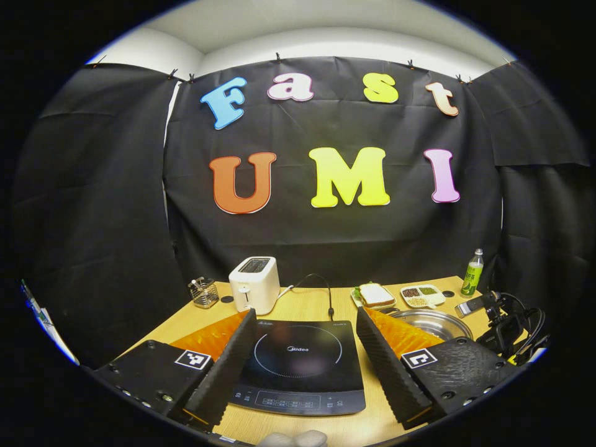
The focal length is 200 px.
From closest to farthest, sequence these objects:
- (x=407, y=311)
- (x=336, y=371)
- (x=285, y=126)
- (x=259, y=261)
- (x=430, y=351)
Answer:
(x=430, y=351)
(x=336, y=371)
(x=407, y=311)
(x=259, y=261)
(x=285, y=126)

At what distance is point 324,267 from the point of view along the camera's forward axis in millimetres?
781

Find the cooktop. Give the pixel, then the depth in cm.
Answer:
(300, 366), 29.0 cm

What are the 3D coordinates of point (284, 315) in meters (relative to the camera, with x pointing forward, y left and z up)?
(0.556, 0.048, -0.325)

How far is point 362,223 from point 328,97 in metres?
0.67

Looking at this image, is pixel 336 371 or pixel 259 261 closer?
pixel 336 371

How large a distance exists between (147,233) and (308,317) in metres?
0.75

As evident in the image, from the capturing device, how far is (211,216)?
81.0 cm

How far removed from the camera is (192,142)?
31.13 inches

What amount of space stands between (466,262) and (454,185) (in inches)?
17.05

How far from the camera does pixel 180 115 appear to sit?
2.531 ft

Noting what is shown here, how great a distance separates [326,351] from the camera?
1.096ft

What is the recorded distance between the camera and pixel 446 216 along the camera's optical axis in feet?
2.32

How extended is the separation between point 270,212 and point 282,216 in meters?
0.05

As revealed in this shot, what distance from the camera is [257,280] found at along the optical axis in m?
0.53

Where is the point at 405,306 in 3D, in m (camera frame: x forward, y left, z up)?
(0.510, -0.338, -0.299)

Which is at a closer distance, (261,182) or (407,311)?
(407,311)

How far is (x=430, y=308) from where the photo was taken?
1.454 ft
